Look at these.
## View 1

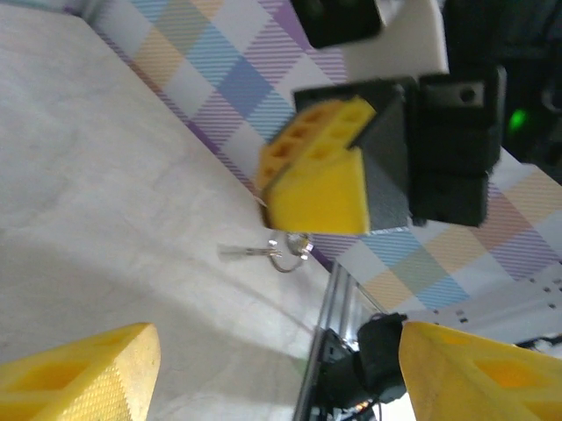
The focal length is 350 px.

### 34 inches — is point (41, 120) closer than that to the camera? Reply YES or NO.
YES

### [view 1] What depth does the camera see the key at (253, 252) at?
22.5 inches

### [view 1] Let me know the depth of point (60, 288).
12.7 inches

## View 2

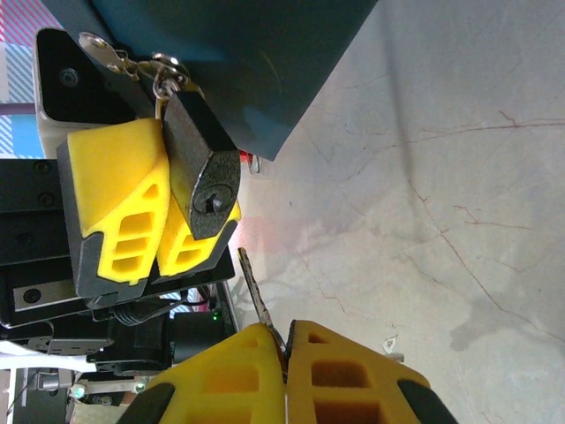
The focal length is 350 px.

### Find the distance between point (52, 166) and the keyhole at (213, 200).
4.0 inches

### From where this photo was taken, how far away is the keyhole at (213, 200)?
3.6 inches

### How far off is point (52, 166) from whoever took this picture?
5.9 inches

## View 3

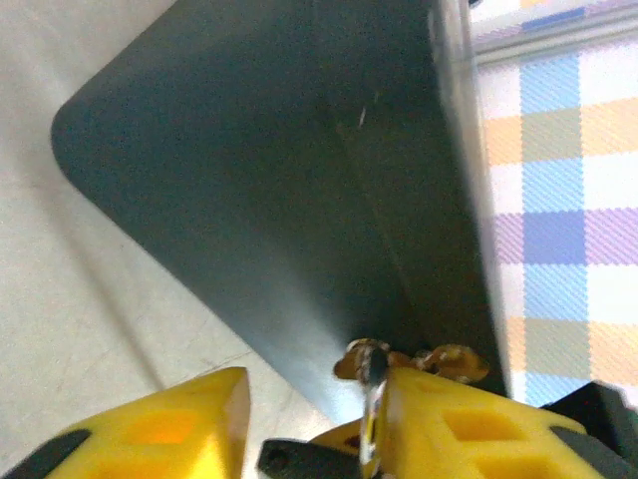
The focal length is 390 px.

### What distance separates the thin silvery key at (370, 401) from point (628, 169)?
27.9 inches

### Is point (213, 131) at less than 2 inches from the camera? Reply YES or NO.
NO

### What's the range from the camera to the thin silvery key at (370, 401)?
3.6 inches

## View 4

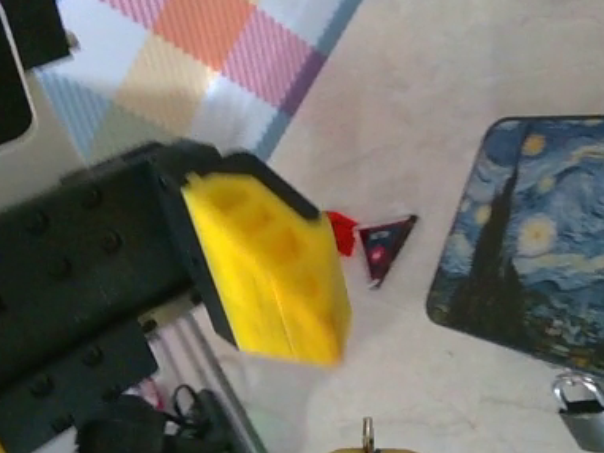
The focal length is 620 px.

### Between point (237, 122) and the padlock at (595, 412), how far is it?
22.6 inches

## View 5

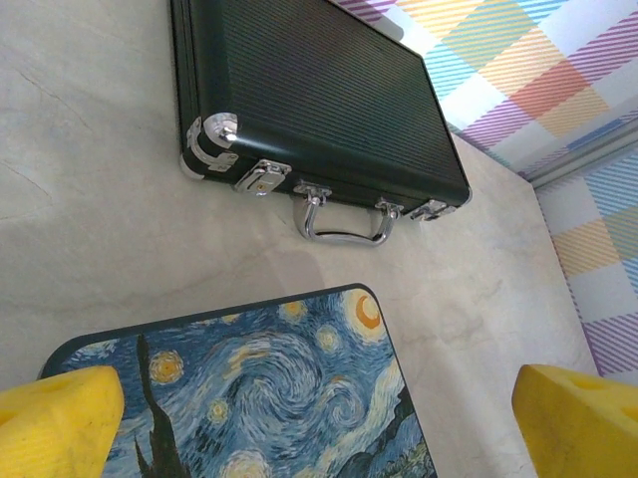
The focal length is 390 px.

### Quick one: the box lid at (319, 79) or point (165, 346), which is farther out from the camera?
the box lid at (319, 79)

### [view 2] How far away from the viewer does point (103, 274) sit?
4.7 inches

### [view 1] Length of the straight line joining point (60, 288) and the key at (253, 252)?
11.8 inches

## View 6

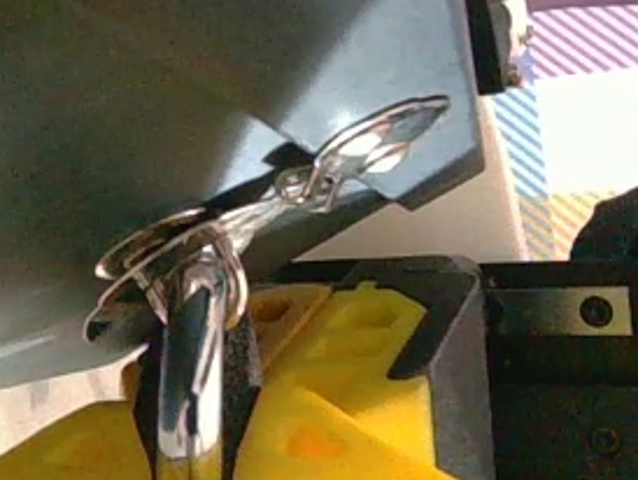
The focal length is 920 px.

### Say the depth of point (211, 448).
3.0 inches

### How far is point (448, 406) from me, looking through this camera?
5.4 inches

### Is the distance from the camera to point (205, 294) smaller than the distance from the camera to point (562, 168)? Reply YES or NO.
YES

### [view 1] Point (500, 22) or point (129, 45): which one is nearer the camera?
point (500, 22)

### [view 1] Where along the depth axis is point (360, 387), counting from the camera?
17.1 inches

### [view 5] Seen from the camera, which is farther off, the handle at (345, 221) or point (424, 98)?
point (424, 98)

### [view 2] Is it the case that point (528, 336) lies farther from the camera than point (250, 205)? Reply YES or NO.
NO

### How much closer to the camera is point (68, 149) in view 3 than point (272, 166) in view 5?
7.2 inches

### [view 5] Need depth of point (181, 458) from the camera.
5.6 inches

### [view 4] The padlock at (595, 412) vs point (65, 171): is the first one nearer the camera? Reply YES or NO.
NO

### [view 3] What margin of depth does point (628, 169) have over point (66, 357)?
19.9 inches

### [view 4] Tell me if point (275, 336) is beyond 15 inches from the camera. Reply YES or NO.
NO

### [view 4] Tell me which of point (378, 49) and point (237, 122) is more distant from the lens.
point (237, 122)

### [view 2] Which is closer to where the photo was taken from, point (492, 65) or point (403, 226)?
point (492, 65)

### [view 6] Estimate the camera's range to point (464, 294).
6.2 inches

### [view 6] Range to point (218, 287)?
3.1 inches

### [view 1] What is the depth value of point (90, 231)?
15.1 inches

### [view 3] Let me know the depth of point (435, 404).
2.8 inches

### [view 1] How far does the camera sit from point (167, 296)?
15.8 inches

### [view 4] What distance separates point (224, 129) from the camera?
30.5 inches

